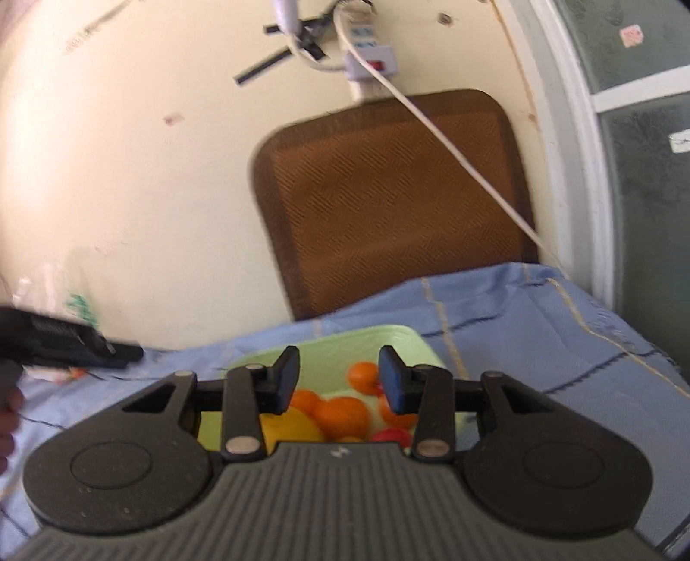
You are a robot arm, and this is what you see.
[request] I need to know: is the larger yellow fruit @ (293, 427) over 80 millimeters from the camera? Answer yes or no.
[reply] Yes.
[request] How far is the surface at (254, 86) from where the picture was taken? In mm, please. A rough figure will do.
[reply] 408 millimeters.
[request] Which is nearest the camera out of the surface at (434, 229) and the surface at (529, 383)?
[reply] The surface at (529, 383).
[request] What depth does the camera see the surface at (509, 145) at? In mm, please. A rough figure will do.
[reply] 389 millimeters.
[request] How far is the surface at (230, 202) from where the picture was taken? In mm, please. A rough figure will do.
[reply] 452 millimeters.
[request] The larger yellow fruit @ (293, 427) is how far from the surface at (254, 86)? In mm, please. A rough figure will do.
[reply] 451 millimeters.
